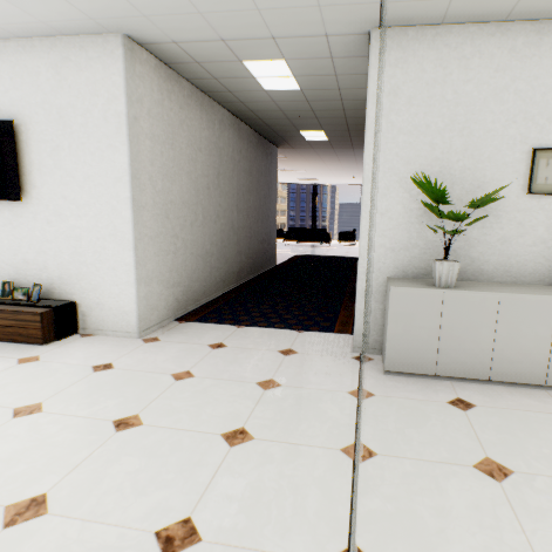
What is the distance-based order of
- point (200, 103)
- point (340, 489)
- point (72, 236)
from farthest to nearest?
point (200, 103) → point (72, 236) → point (340, 489)

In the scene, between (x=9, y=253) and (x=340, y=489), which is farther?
(x=9, y=253)

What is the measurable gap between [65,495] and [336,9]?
373cm

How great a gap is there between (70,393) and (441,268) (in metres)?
3.07

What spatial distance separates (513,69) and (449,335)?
2.32 meters

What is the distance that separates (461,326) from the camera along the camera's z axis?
2993 mm

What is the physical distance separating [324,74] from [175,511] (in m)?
4.50

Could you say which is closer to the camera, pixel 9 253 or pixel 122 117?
pixel 122 117

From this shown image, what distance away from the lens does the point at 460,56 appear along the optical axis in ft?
10.3

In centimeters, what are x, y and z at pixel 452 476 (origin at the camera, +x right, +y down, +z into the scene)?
(97, 109, 195)

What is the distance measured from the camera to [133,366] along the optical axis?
3.45 m

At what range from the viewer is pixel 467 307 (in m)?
2.96

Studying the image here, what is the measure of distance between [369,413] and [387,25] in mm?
3212

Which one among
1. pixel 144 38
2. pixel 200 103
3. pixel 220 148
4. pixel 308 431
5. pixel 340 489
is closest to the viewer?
pixel 340 489

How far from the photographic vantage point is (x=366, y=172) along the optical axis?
11.4 ft

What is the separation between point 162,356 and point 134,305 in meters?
0.79

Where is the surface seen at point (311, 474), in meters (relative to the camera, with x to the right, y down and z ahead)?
(0.20, 1.07, 2.00)

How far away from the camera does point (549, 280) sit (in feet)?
10.6

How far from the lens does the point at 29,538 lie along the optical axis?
65.2 inches

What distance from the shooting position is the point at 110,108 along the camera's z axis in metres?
3.86

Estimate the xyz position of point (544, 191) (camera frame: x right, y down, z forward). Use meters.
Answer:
(2.37, -0.74, 3.13)

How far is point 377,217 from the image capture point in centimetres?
351
